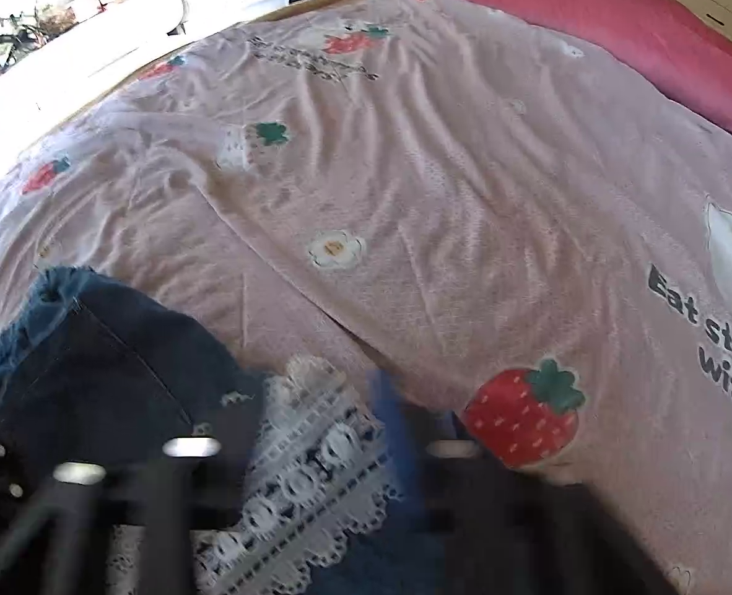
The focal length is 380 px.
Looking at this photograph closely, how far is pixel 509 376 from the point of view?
191 mm

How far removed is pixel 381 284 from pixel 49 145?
0.490 metres

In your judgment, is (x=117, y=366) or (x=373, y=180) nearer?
(x=117, y=366)

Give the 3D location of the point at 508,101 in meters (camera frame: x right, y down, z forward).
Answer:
(0.150, -0.196, 0.331)

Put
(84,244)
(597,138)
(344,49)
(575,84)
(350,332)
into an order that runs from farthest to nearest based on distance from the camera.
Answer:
1. (344,49)
2. (575,84)
3. (597,138)
4. (84,244)
5. (350,332)

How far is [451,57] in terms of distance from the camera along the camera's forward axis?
0.391m

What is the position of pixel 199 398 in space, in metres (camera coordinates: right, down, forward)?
(-0.082, 0.051, 0.171)

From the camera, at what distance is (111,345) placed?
6.44 inches

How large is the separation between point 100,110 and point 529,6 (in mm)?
672

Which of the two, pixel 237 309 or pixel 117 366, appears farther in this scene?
pixel 237 309

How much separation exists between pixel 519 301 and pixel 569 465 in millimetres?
99

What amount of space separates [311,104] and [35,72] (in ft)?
3.823

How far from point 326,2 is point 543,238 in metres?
0.740

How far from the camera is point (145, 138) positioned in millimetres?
335

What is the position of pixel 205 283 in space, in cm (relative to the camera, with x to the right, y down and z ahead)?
(-10.4, -0.8, 23.1)

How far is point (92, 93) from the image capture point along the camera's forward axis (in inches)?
33.76

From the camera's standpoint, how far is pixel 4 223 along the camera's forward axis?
0.911 feet

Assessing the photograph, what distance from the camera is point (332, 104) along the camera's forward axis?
34.0 cm

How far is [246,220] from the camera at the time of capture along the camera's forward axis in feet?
0.865

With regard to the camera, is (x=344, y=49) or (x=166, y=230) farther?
(x=344, y=49)

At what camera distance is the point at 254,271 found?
9.27 inches

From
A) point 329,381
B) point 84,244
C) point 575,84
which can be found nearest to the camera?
point 329,381

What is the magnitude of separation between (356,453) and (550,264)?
6.79 inches
